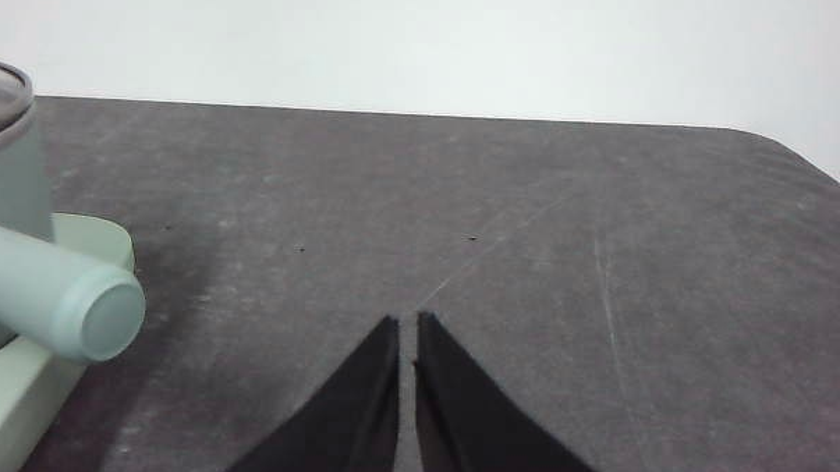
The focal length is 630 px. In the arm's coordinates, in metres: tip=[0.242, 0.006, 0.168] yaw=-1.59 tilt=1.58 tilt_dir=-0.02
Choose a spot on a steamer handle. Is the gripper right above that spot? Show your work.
Steamer handle: at (88, 313)
Spot straight below the gripper: below the picture
Gap right in the picture ≈ -0.094 m
Gap up in the picture ≈ 0.058 m
Picture right, in the arm's axes = (cos(yaw), sin(yaw)) = (cos(-1.59), sin(-1.59)) = (-0.019, -1.000)
Picture up, in the arm's axes = (-sin(yaw), cos(yaw)) = (1.000, -0.019)
Move = gap right × picture right + gap up × picture up = -0.094 × (-0.019, -1.000) + 0.058 × (1.000, -0.019) = (0.060, 0.093) m
Goal = tip + move = (0.242, 0.006) + (0.060, 0.093) = (0.302, 0.099) m
Distance to move = √(0.060² + 0.093²) = 0.111 m
Lined up (within 0.02 m)? 0.111 ≥ 0.02, so no
